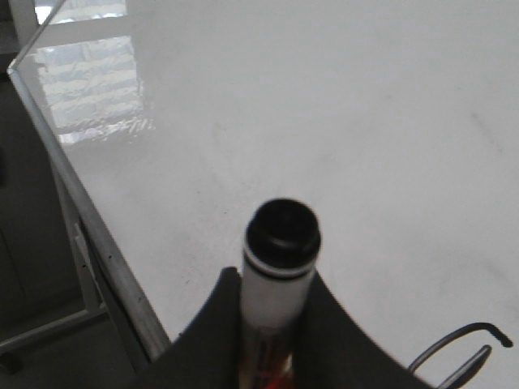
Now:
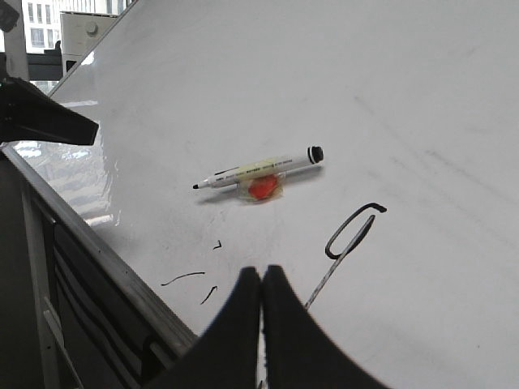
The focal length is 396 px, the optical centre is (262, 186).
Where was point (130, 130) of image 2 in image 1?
[146, 82]
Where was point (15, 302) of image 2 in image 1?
[46, 225]
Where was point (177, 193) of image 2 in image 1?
[201, 200]
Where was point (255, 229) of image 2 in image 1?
hidden
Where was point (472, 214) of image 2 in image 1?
out of view
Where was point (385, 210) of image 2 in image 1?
[510, 344]
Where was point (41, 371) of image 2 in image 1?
[78, 284]
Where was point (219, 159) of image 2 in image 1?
[257, 163]
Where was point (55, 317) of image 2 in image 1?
[85, 246]
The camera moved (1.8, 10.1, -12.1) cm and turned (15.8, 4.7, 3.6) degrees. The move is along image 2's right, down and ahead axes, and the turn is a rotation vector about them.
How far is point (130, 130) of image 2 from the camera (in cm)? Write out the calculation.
In image 1: (146, 82)
Lens distortion: small
With the camera's turn undone = (146, 82) rotated by (-15.8, -4.7, -3.6) degrees = (111, 201)
Shift in y = 201 − 130 = 71 px
Pixels from centre = 201 − 186 = 15 px
Depth = (focal length × move down − pixels from centre × move ahead) ÷ shift = (396 × 10.1 − 15 × (-12.1)) ÷ 71 = (3999.6 − (-181.5)) ÷ 71 = 4181.1 ÷ 71 = 58.9 cm
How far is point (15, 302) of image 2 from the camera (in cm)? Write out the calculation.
In image 1: (46, 225)
Lens distortion: small
With the camera's turn undone = (46, 225) rotated by (-15.8, -4.7, -3.6) degrees = (-10, 364)
Shift in y = 364 − 302 = 62 px
Pixels from centre = 364 − 186 = 178 px
Depth = (focal length × move down − pixels from centre × move ahead) ÷ shift = (396 × 10.1 − 178 × (-12.1)) ÷ 62 = (3999.6 − (-2153.8)) ÷ 62 = 6153.4 ÷ 62 = 99.2 cm
